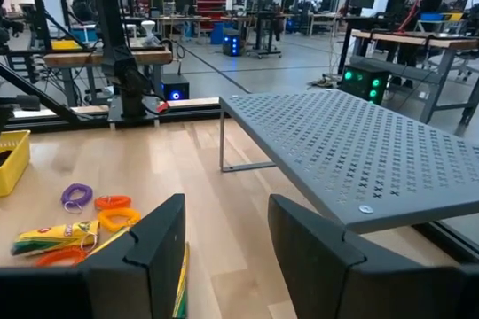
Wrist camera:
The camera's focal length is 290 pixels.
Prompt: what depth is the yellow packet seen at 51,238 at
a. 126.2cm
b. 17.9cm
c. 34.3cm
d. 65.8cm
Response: c.

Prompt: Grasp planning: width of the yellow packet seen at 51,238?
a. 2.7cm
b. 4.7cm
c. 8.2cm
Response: a.

